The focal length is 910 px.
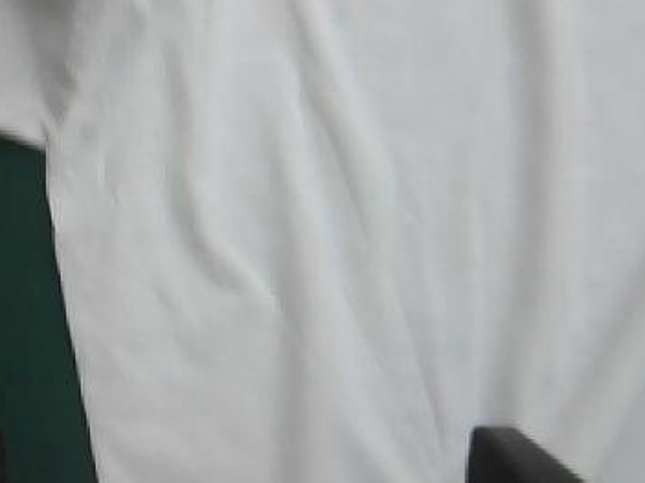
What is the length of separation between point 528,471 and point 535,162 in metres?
0.287

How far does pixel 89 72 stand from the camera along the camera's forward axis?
37.3cm

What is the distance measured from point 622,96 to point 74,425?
25.8 centimetres

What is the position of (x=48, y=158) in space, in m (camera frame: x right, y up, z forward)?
(-0.110, 0.033, 0.357)

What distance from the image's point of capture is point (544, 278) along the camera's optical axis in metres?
0.361

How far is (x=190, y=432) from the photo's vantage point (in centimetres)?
32.4

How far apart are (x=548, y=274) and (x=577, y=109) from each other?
0.075 meters

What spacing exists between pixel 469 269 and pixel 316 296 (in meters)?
0.060

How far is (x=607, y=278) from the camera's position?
0.362 meters

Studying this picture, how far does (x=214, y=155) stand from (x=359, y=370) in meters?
0.105

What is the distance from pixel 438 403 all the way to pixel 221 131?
0.454 ft

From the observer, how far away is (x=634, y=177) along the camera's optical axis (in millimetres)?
380

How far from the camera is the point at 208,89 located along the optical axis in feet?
1.243

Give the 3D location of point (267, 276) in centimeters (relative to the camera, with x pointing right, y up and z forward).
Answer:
(-2.1, -1.4, 35.2)

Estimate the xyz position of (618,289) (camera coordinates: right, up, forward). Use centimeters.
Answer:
(11.2, -1.8, 36.1)

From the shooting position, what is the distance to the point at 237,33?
39.0 cm

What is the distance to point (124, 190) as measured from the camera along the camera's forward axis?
35.5cm

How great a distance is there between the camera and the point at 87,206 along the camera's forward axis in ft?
1.153
